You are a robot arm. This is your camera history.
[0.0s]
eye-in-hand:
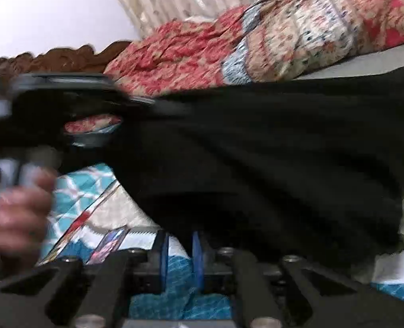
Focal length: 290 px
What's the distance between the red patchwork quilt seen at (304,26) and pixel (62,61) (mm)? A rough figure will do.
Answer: Somewhere around 1000 millimeters.
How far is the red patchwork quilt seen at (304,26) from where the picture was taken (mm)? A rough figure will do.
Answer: Roughly 707 millimeters from the viewpoint.
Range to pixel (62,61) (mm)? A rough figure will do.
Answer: Roughly 1160 millimeters from the viewpoint.
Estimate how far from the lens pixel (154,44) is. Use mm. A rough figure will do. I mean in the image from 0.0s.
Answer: About 1256 millimeters from the camera.
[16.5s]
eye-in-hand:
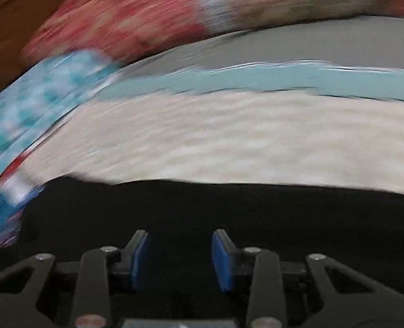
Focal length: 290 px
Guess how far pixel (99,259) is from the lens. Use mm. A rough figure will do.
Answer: Its depth is about 84 millimeters.
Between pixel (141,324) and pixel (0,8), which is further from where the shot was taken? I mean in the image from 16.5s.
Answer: Pixel (0,8), by depth.
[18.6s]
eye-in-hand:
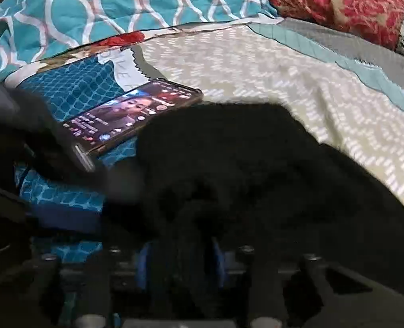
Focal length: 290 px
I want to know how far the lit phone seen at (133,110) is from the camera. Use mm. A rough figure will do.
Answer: About 296 millimeters.
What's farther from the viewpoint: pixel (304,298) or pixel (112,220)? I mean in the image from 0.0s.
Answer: Pixel (112,220) is farther.
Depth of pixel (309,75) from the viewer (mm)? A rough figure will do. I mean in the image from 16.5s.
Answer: Pixel (309,75) sits about 403 millimeters away.
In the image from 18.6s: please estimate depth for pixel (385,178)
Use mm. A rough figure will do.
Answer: That's 222 millimeters.
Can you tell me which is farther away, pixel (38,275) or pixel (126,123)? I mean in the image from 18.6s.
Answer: It would be pixel (126,123).
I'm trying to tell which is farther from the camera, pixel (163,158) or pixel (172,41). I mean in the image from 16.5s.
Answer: That would be pixel (172,41).
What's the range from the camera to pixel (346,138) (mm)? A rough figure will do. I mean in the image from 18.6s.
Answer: Somewhere near 257 millimeters.
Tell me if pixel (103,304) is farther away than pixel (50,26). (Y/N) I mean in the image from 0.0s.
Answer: N.
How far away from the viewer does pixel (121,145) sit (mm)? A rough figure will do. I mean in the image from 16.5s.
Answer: Roughly 452 millimeters.
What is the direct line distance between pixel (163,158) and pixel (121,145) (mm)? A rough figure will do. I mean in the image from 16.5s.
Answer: 107 millimeters
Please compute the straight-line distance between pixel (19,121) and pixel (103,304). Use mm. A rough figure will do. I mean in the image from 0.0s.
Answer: Close to 189 millimeters.
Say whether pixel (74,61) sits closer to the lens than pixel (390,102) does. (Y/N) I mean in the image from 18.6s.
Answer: N.
